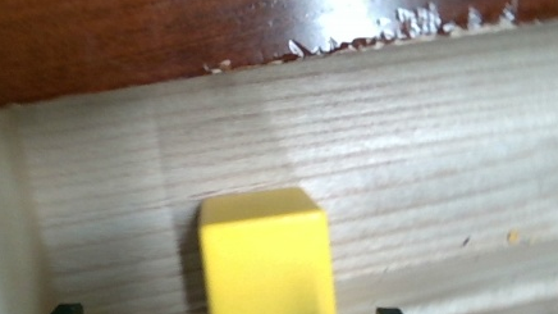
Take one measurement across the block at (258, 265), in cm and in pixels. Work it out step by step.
Real span ~ 5.0 cm
Endpoints: (203, 273), (331, 256)
Span in pixels = sqrt((331 - 203)**2 + (273 - 256)**2) = 129 px
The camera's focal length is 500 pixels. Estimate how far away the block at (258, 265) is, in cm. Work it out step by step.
Depth = focal length * real span / span in pixels = 500 * 5.0 / 129 = 19.4 cm
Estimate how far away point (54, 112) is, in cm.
22.0
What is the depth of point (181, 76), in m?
0.143
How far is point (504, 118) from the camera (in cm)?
24.5
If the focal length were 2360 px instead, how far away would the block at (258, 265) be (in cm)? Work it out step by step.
Depth = focal length * real span / span in pixels = 2360 * 5.0 / 129 = 91.5 cm
